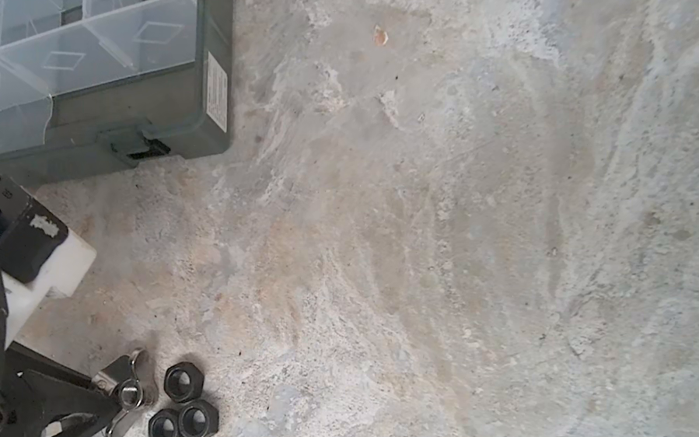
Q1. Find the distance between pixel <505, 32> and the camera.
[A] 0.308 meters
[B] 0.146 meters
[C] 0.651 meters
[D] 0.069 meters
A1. [A]

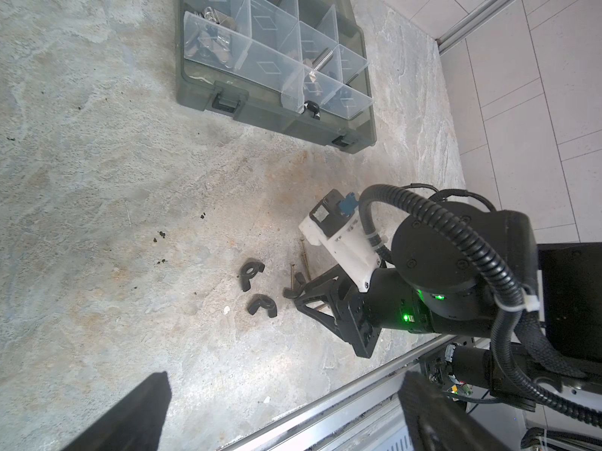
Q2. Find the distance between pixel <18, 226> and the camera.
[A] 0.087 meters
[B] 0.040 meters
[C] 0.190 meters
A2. [C]

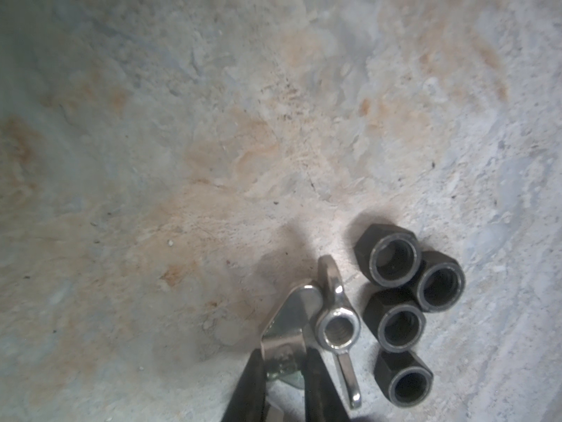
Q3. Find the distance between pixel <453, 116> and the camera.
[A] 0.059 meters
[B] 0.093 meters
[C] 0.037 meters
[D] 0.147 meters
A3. [B]

